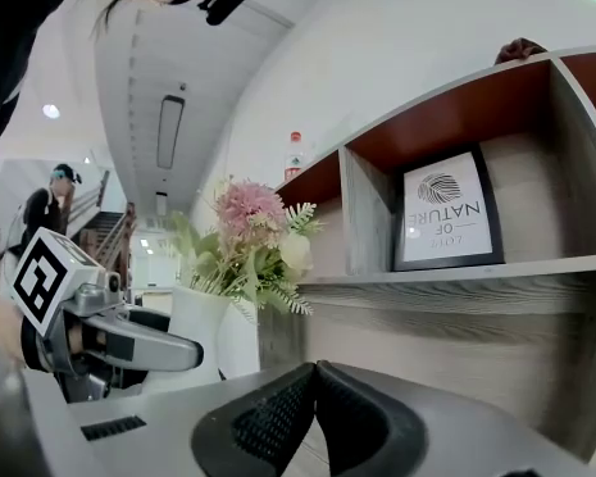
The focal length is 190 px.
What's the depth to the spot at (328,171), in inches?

14.4 inches

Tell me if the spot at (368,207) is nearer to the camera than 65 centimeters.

yes

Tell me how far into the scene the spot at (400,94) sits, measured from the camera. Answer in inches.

13.5 inches

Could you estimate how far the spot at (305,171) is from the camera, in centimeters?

36.7 centimeters

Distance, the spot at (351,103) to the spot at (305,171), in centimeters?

28.0 centimeters

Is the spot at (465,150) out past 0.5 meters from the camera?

no

